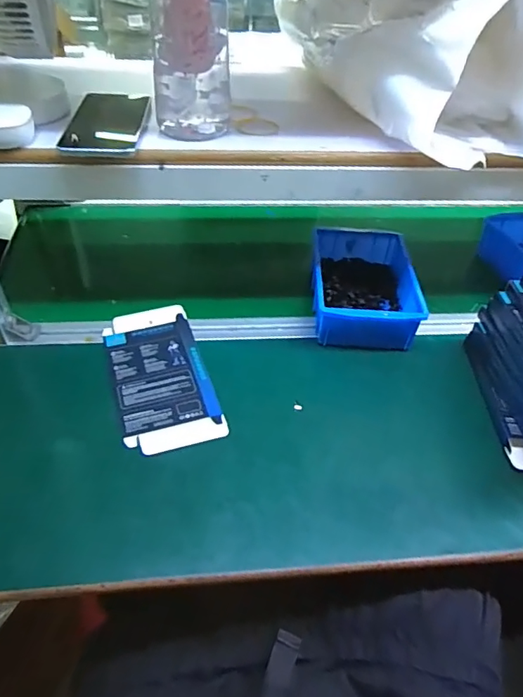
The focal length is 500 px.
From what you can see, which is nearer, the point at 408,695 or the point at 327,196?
the point at 408,695

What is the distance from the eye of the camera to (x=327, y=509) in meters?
0.498

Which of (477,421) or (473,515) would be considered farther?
(477,421)

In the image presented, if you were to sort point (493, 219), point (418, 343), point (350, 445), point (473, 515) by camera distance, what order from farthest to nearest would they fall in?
point (493, 219) → point (418, 343) → point (350, 445) → point (473, 515)

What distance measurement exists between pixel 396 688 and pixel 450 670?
0.173 feet

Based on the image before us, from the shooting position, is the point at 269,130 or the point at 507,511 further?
the point at 269,130

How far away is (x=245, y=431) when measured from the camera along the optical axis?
0.540 m

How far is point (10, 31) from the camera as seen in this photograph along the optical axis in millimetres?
487

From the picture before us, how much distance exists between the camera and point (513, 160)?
55.4cm

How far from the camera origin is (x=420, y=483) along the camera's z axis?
0.528 meters

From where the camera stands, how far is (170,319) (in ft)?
2.190

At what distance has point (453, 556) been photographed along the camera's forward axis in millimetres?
461

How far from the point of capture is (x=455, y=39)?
448mm

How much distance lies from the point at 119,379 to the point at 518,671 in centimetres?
88.9

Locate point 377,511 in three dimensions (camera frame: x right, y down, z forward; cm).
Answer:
(11.7, 16.5, 50.2)

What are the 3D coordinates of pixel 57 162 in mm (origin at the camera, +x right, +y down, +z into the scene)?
(-207, -189, 505)

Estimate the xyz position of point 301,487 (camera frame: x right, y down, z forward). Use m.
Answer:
(0.040, 0.141, 0.504)

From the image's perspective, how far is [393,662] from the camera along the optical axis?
467 mm

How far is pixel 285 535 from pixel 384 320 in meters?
0.284

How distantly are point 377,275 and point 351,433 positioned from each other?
312 millimetres

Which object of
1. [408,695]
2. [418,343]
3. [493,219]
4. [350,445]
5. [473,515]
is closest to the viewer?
[408,695]

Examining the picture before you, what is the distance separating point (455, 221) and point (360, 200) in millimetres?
329

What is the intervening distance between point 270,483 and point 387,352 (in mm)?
259
